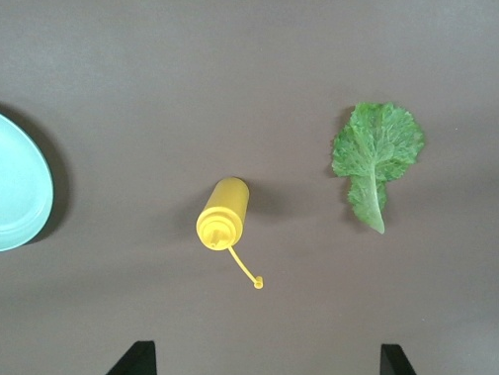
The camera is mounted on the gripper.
Which way, rightward or leftward in the camera's view, must the yellow bottle at (x=220, y=221) be slid to knock into the lettuce leaf? Answer in JSON.
=> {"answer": "rightward"}
To tow the lettuce leaf toward the nearer side edge of the picture, do you pull it right? Answer in JSON.
=> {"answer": "yes"}
Which is nearer to bumping into the top border of the picture: the yellow bottle at (x=220, y=221) or the lettuce leaf? Answer in JSON.
=> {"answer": "the lettuce leaf"}
